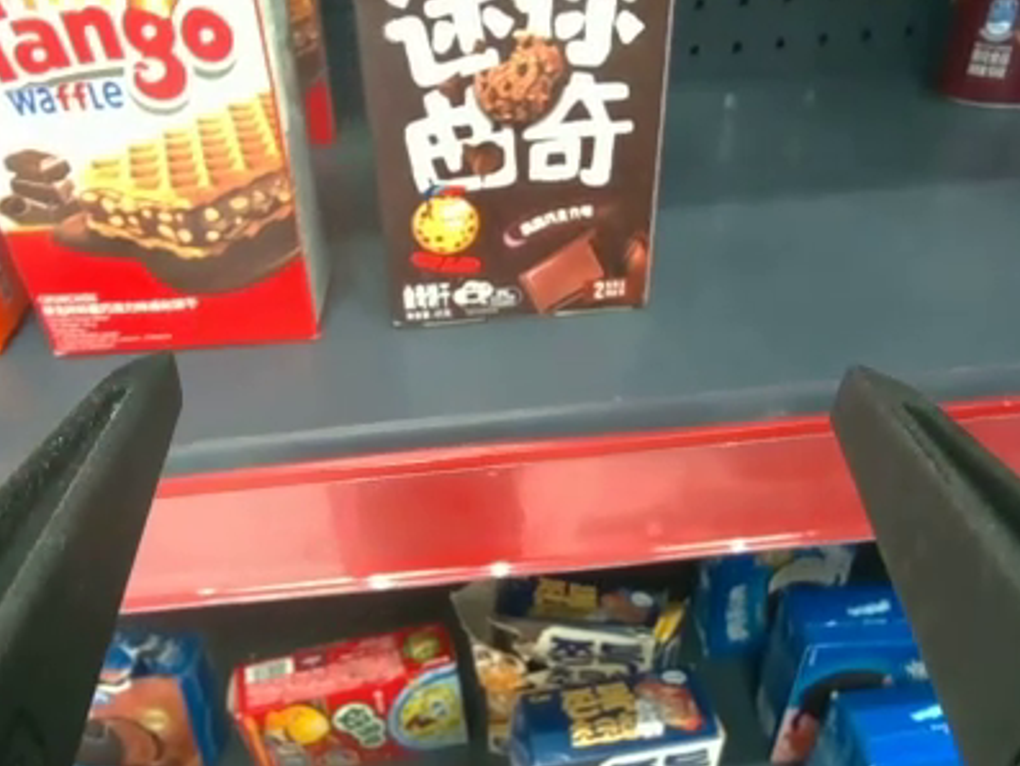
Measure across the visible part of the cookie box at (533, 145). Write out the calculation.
Physical span ≈ 8.8 cm
Edges: (378, 145), (661, 145)
Apparent span = 661 - 378 = 283 px
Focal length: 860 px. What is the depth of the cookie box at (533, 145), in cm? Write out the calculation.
Depth = focal length * physical span / apparent span = 860 * 8.8 / 283 = 26.7 cm
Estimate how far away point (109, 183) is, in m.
0.264
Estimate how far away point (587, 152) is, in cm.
26.8
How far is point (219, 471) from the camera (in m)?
0.257
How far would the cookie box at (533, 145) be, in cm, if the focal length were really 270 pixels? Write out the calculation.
Depth = focal length * physical span / apparent span = 270 * 8.8 / 283 = 8.4 cm
